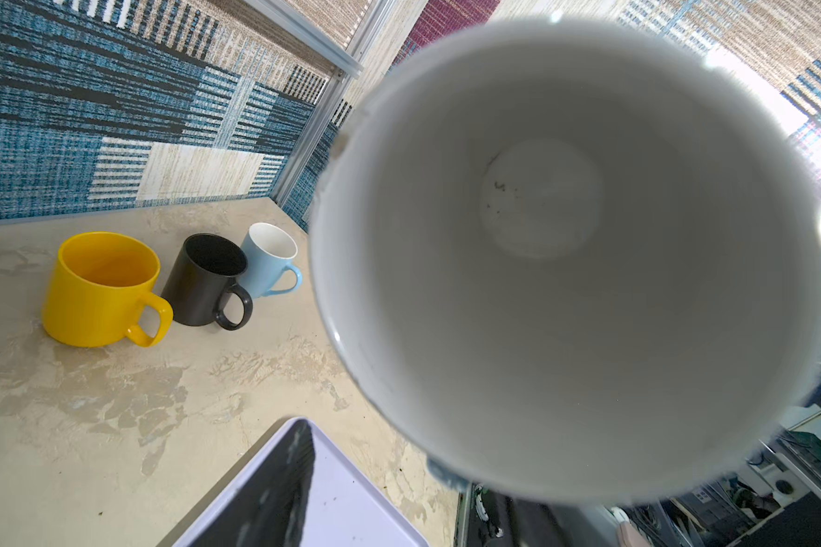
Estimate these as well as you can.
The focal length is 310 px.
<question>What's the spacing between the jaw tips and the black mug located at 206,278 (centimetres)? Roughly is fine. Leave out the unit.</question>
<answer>40</answer>
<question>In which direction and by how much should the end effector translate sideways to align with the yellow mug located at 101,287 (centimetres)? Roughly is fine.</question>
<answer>left: 30</answer>
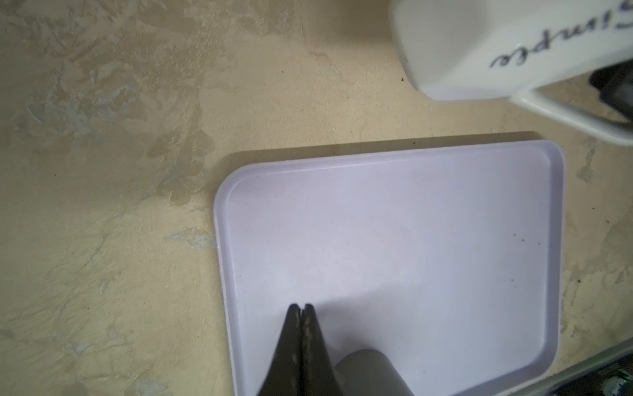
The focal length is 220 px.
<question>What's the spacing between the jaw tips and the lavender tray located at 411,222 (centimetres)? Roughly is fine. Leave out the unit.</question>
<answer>16</answer>
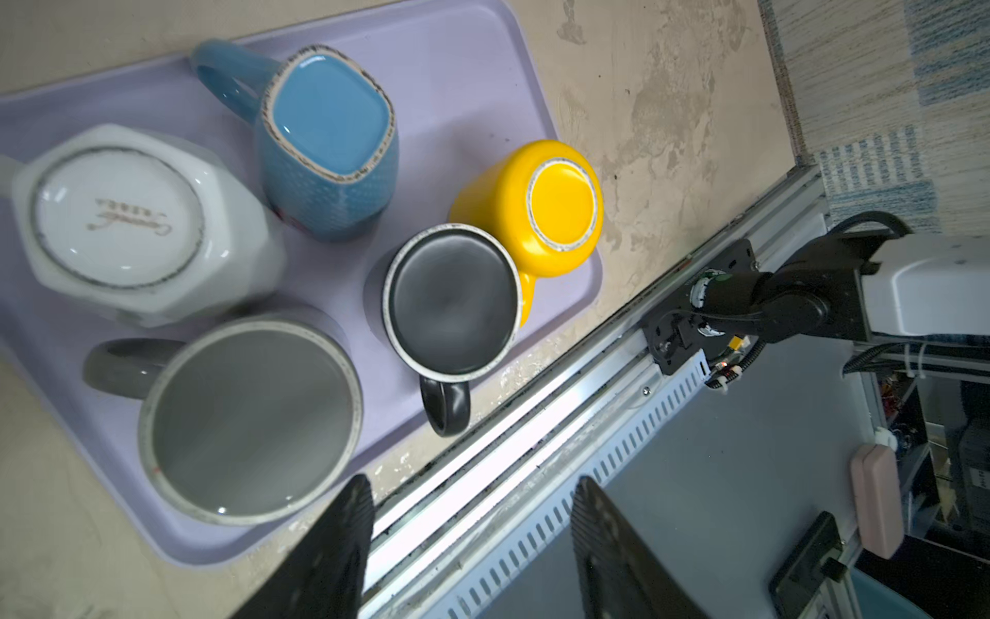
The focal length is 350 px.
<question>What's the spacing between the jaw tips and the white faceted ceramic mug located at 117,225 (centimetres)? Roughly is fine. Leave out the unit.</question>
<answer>15</answer>
